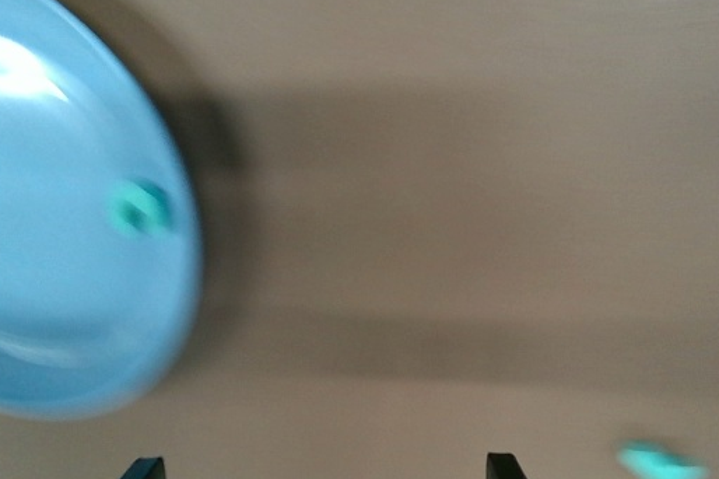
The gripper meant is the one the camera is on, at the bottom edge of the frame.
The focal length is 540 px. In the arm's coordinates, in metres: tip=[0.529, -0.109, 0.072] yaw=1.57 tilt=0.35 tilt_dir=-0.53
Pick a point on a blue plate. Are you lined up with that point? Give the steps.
Blue plate: at (56, 235)
Spot straight below the gripper: (373, 334)
Error right in the image ≈ -0.144 m
Error up in the image ≈ 0.041 m
Image right, in the arm's axes = (cos(yaw), sin(yaw)) = (cos(1.57), sin(1.57)) = (0.001, 1.000)
Image up, in the arm's axes = (-sin(yaw), cos(yaw)) = (-1.000, 0.001)
Move = error right · image right + error up · image up = -0.144 · (0.001, 1.000) + 0.041 · (-1.000, 0.001) = (-0.041, -0.144) m
New position = tip + move = (0.529, -0.109) + (-0.041, -0.144) = (0.488, -0.253) m
Length of the move = √((-0.041)² + (-0.144)²) = 0.150 m
Lined up (within 0.02 m)? 0.150 ≥ 0.02, so no
